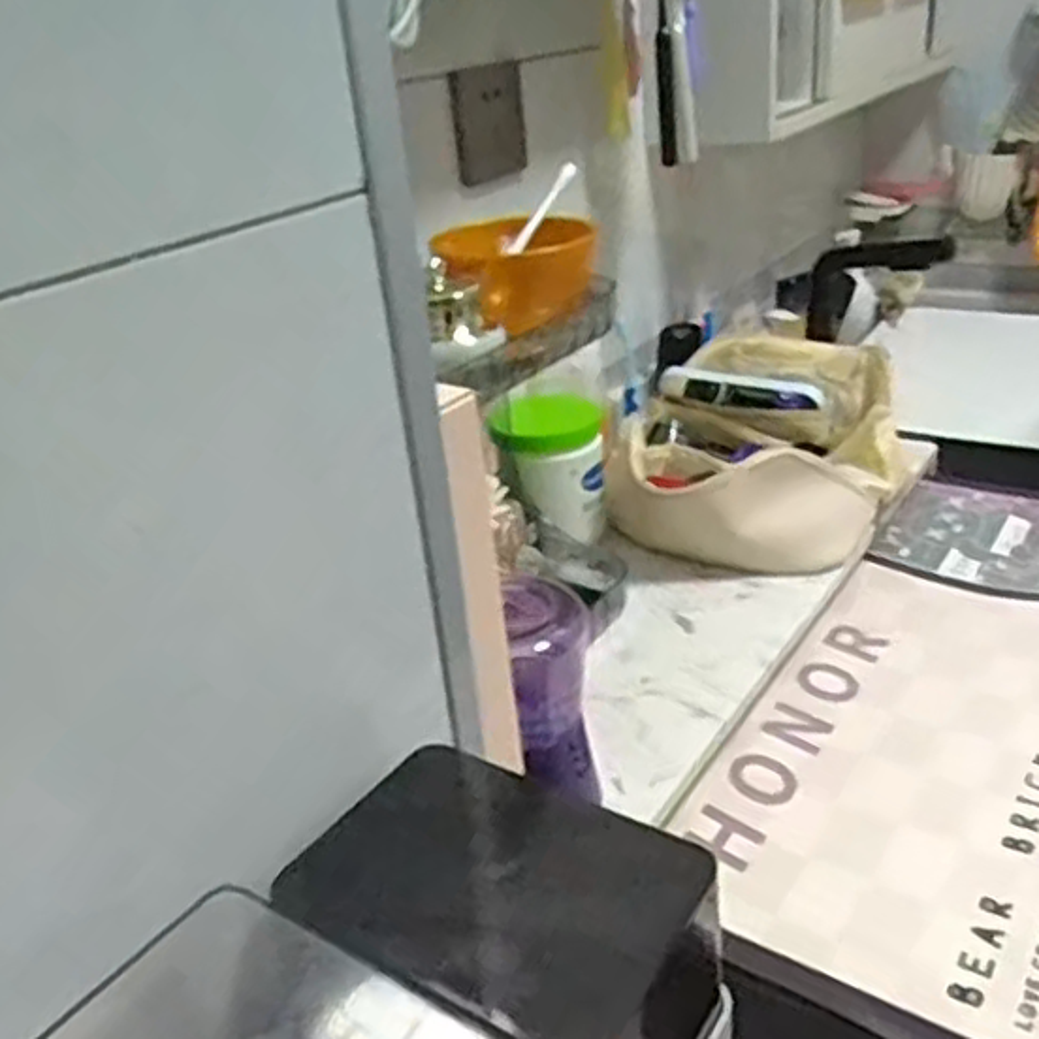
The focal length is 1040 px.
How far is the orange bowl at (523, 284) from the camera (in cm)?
67.1
